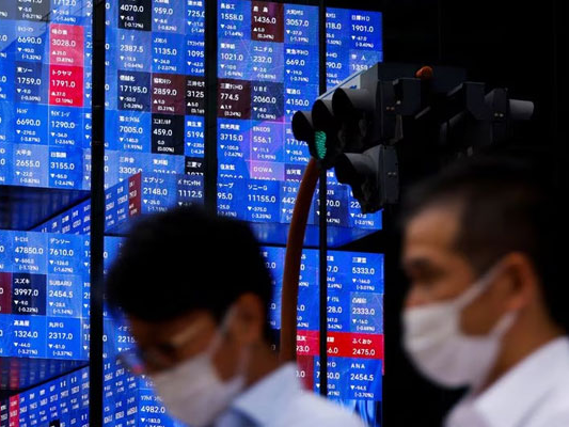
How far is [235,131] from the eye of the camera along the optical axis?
45.1 feet

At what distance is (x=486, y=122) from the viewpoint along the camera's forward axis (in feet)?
24.5

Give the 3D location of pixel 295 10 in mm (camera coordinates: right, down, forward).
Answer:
(80, -1524, 14055)

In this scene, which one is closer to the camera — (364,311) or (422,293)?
(422,293)

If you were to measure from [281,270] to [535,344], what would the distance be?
36.5 ft

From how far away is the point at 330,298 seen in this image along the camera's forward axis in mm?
13784

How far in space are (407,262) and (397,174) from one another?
4.92 metres

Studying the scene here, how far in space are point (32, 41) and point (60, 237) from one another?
1.40 meters

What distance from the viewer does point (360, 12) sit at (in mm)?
14043

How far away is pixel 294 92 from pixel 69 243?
81.2 inches

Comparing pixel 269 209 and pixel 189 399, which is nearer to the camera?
pixel 189 399

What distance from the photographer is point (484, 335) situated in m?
2.61

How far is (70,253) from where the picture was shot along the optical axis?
43.0ft

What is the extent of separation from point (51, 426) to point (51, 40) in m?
2.72

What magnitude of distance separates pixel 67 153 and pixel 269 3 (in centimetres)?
198

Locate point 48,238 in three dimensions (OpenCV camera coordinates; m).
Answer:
(-1.64, 0.17, 13.07)

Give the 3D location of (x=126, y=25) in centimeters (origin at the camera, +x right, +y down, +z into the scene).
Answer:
(-114, -137, 1359)

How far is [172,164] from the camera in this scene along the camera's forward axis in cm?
1350

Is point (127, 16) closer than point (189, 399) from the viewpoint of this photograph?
No

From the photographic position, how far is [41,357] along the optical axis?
12.9 meters

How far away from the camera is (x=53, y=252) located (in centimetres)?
1307
